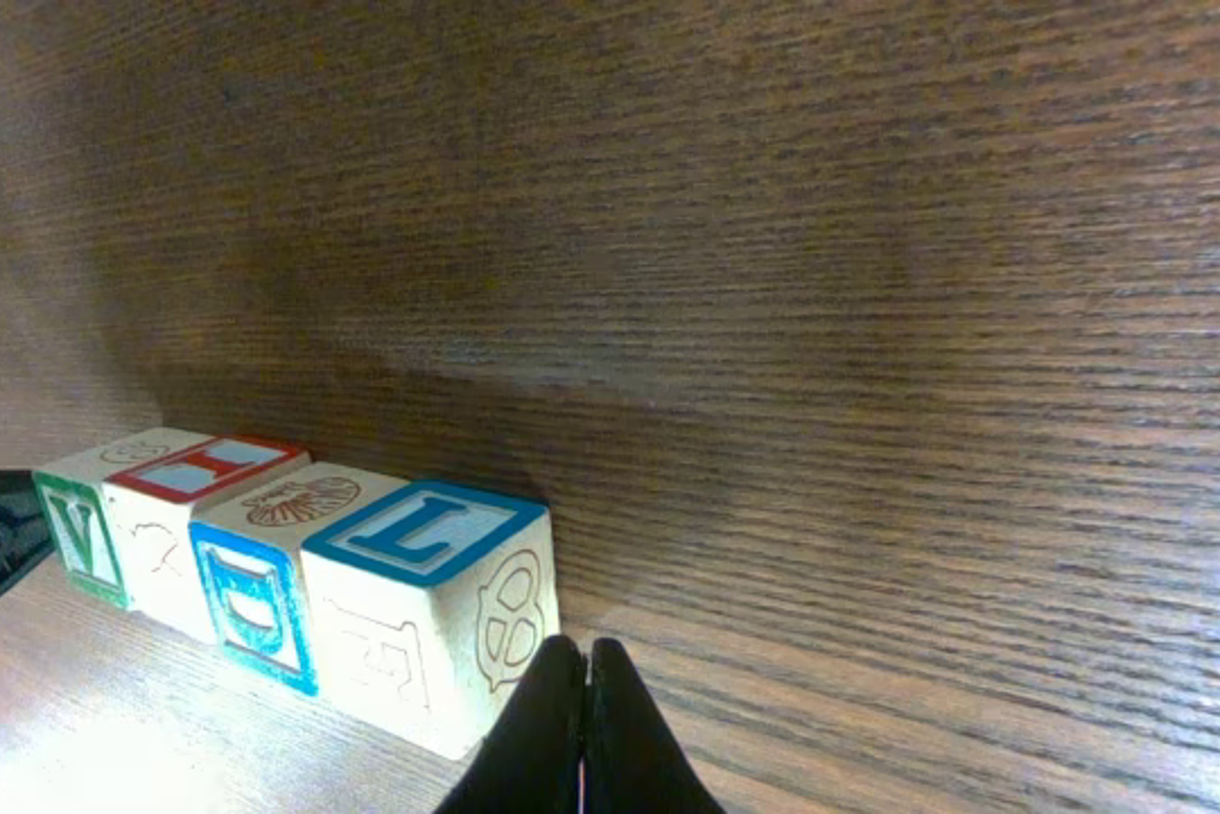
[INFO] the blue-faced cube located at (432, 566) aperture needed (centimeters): 3.9
